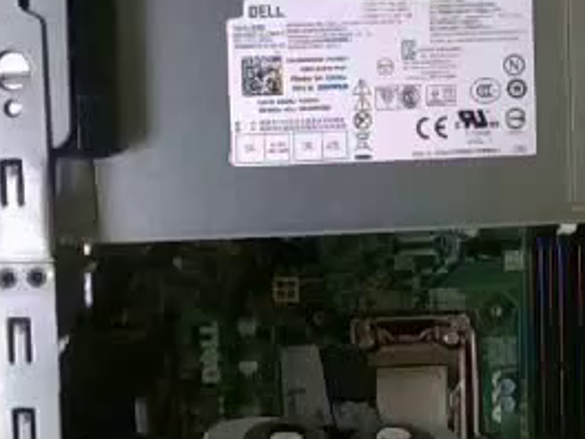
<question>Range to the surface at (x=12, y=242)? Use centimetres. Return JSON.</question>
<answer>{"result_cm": 20.7}</answer>
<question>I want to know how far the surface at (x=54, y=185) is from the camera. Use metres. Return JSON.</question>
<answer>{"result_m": 0.210}</answer>
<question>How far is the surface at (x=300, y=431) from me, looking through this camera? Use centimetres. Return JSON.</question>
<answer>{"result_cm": 13.0}</answer>
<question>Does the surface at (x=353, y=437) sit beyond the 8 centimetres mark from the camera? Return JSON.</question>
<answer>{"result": true}</answer>
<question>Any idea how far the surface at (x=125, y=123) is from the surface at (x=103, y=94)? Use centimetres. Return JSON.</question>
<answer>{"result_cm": 1.1}</answer>
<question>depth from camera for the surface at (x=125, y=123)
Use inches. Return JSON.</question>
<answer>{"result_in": 8.6}</answer>
